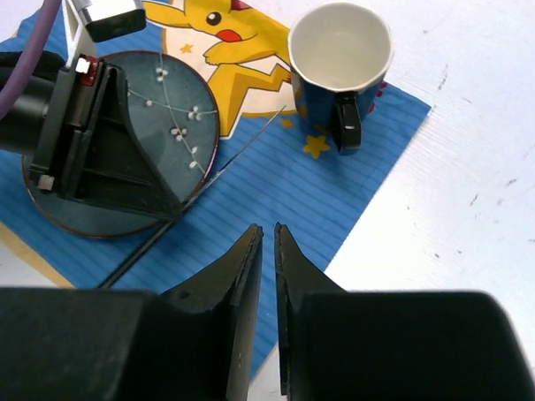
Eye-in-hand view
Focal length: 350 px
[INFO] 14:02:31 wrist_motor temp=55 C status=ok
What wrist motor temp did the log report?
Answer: The log reports 55 C.
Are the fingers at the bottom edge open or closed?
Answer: They look nearly closed, with just a narrow gap between the tips.
tcp to the blue mug at (340, 51) along the approach axis, how far
Round it.
Answer: 19 centimetres
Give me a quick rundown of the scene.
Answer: A blue mat with a yellow cartoon character lies on a white, marked-up surface, with a dark round plate and a cup on it. A black robotic gripper with a purple cable reaches in over the plate from the left. Two dark fingers show at the bottom edge of the view.
What lateral correction lines the TCP up with the blue mug at (340, 51)? Round it.
Answer: right 5 centimetres
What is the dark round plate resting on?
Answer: It's on a blue mat with a yellow cartoon character printed on it.
